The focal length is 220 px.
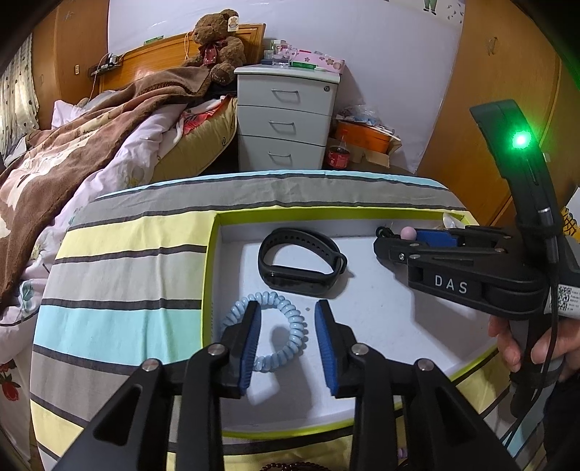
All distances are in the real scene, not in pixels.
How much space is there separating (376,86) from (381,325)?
1278 millimetres

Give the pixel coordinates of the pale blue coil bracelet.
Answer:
(268, 330)

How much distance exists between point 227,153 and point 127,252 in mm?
895

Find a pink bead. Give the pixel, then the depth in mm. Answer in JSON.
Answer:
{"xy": [407, 232], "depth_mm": 172}

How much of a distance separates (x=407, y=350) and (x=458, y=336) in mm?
62

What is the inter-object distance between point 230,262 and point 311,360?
0.308 feet

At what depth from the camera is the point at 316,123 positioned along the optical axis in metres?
0.761

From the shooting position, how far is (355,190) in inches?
10.06

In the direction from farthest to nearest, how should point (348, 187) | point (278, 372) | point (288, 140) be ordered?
point (288, 140)
point (348, 187)
point (278, 372)

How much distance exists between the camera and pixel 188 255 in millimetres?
172

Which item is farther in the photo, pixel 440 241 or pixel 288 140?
pixel 288 140

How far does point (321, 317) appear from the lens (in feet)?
0.343

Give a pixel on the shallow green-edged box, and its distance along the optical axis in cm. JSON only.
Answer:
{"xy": [212, 275], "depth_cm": 13.9}

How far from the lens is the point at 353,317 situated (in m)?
0.151

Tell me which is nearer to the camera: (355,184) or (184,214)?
(184,214)

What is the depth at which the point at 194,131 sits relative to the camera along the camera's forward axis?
2.073 feet

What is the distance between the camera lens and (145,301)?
141mm

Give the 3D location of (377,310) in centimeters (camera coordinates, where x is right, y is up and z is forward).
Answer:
(6.9, -4.7, 15.5)

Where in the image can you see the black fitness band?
(300, 262)

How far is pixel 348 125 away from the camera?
941 millimetres

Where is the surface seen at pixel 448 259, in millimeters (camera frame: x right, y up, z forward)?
(92, -6, 103)
